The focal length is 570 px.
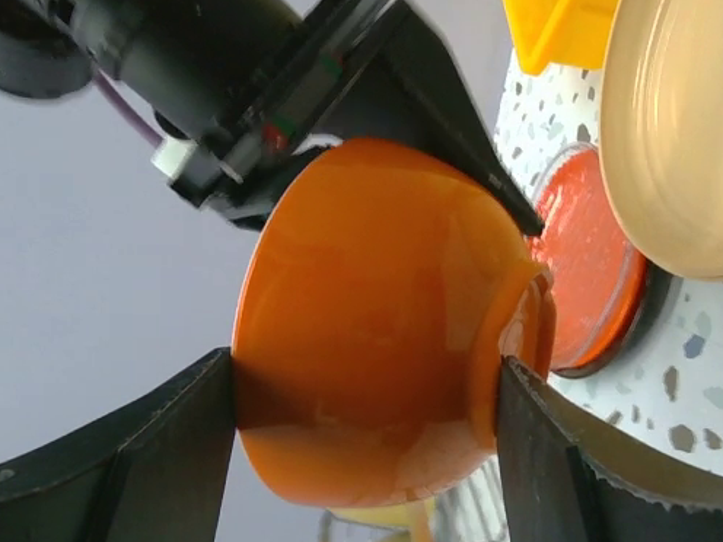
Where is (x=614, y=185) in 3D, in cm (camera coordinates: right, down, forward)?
(13.4, -4.5, 29.2)

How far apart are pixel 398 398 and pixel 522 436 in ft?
0.094

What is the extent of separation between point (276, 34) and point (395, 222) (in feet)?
0.267

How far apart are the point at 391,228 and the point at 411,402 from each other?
1.57 inches

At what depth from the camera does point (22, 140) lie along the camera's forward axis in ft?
1.948

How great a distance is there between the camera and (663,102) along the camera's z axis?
0.933 feet

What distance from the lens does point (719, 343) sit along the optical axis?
0.905 ft

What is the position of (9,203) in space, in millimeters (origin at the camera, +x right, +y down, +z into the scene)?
(-361, -70, 604)

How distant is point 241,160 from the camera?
6.29 inches

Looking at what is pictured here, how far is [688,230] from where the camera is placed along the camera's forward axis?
0.248 m

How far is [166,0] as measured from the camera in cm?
16.4

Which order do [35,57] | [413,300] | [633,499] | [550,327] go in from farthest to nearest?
1. [35,57]
2. [550,327]
3. [413,300]
4. [633,499]

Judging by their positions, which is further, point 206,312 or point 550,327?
point 206,312

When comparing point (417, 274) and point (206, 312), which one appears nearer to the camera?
point (417, 274)

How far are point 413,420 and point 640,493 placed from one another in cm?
7.0

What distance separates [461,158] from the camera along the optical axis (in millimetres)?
174

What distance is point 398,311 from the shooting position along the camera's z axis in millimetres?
126

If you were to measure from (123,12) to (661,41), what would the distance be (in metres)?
0.261

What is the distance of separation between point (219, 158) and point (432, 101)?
6.4 centimetres

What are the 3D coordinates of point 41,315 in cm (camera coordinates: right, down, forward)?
(-34.5, 4.8, 63.3)

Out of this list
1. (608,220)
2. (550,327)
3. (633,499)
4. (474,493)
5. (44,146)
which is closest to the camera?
(633,499)

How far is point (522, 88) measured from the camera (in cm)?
56.9

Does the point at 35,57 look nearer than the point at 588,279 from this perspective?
Yes
